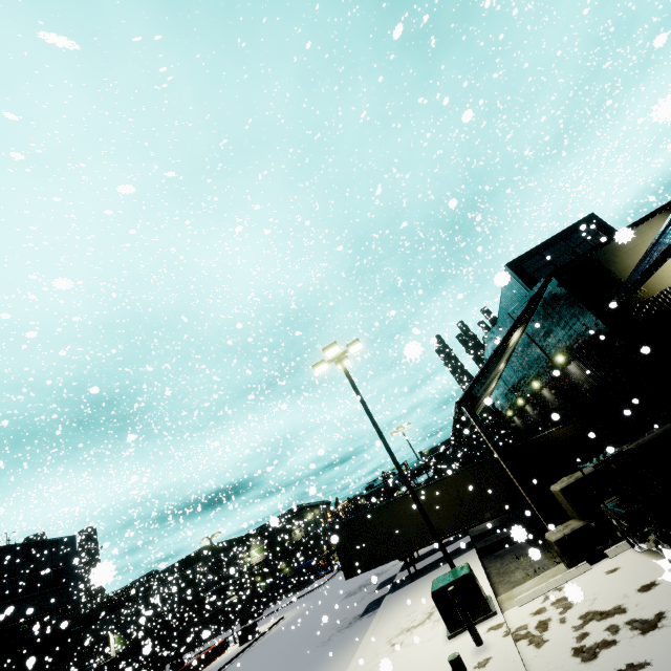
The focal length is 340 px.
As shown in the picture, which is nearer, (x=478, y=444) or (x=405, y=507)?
(x=405, y=507)

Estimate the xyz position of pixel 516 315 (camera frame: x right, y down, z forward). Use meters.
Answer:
(9.91, -1.12, 18.38)

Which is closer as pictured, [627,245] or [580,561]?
[580,561]

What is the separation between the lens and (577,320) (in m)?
13.7

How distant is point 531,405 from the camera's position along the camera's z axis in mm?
23969

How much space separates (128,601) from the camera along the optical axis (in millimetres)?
31781

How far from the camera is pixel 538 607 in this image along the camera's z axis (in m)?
8.47

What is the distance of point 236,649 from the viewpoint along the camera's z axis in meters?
29.2

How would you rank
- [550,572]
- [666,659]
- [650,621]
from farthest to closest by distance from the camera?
[550,572] → [650,621] → [666,659]

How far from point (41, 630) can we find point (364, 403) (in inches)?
1222

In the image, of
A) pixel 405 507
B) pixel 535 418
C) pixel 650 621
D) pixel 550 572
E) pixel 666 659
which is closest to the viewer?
pixel 666 659

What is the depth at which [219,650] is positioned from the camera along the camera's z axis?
30.7 m

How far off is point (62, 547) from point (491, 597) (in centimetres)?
3735

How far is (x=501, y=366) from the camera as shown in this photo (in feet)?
61.7

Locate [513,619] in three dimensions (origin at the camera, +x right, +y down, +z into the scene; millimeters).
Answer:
(4556, 7271, 8602)

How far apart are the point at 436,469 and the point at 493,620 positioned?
72788 mm

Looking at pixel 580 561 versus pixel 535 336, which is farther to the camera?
pixel 535 336

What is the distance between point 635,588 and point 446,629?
523 cm

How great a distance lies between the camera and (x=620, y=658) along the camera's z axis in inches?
215

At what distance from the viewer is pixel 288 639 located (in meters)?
22.8

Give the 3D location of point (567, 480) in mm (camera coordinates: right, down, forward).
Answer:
(7046, 4406, 10180)

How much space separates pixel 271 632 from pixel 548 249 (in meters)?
37.3

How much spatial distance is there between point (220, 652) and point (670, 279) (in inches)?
1680
